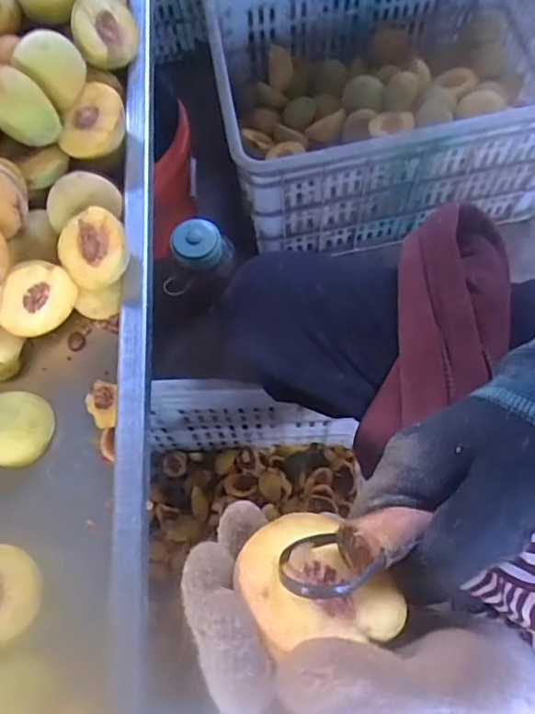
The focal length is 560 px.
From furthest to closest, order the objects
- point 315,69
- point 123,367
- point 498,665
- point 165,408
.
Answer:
point 315,69, point 165,408, point 123,367, point 498,665

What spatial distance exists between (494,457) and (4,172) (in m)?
0.42

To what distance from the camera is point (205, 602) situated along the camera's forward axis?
0.646ft

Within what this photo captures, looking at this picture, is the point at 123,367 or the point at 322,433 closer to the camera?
the point at 123,367

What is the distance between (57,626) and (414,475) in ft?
1.08

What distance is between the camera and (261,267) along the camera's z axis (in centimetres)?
48.3

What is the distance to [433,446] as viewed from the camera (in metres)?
0.23

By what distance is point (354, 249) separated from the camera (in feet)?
3.35

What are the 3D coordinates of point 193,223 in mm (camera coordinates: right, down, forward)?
(-96, -174, 729)

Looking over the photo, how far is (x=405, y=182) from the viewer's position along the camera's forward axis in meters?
0.88

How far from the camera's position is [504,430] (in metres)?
0.22

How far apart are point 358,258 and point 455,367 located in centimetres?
62.4

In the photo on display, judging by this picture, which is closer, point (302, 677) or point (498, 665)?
point (302, 677)

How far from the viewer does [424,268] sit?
0.44 meters

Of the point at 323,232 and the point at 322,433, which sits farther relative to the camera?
the point at 323,232

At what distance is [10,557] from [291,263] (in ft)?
1.02

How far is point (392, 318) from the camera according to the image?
18.37 inches

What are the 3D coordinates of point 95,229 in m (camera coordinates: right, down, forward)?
(-0.135, -0.100, 0.438)

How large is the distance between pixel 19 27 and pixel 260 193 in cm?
36.9

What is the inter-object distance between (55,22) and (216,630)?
567 mm

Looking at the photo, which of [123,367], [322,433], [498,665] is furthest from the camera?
[322,433]

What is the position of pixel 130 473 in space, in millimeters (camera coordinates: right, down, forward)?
(-100, 85, 408)

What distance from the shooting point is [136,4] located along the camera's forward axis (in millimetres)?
568
